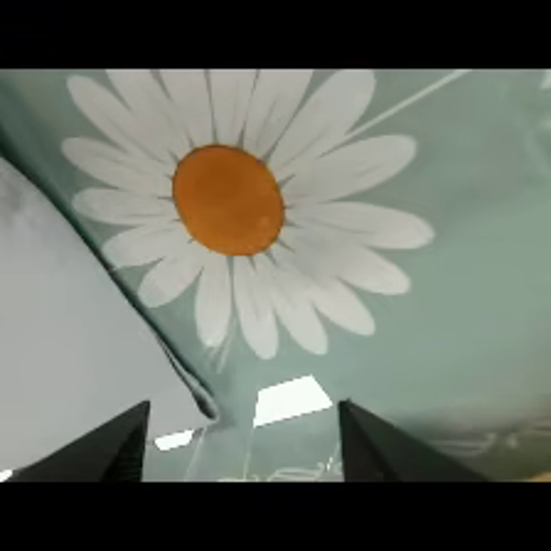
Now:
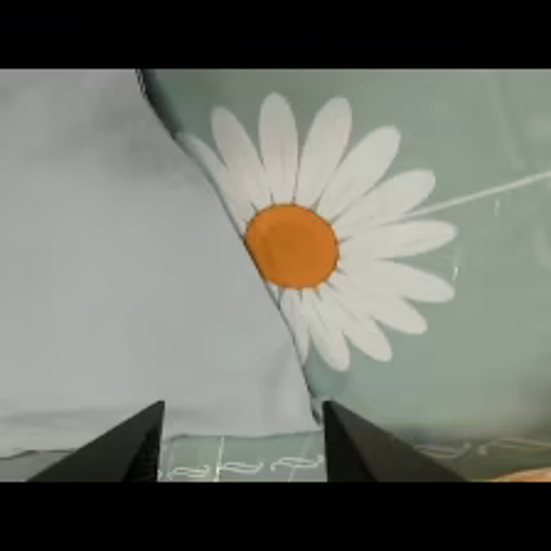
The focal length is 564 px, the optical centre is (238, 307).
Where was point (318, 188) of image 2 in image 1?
[239, 118]
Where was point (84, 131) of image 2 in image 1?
out of view
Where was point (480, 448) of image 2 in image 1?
[510, 439]
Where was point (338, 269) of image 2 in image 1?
[287, 222]
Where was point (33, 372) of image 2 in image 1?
out of view
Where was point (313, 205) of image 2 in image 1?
[239, 141]
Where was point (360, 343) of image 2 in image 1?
[331, 314]
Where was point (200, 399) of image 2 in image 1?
[171, 404]
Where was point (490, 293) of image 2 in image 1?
[480, 225]
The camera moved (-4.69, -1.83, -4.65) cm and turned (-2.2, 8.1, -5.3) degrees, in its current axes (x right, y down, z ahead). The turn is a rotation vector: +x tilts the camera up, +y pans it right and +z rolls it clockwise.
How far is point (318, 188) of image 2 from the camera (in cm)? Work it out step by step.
Match in image 1: (239, 118)
Lens distortion: small
Without the rotation = (239, 118) rotated by (2.2, -8.1, 5.3) degrees = (177, 89)
Shift in x = 177 - 318 = -141 px
Pixels from centre = 177 - 238 = -61 px
Depth = (focal length × move right - pixels from centre × move ahead) / shift = (564 × (-4.69) - (-61) × (-4.65)) / (-141) = (-2645.16 - 283.65) / (-141) = -2928.81 / (-141) = 20.8 cm
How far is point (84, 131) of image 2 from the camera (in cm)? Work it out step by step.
Match in image 1: out of view, so can't triangulate
Depth ≈ 22.9 cm
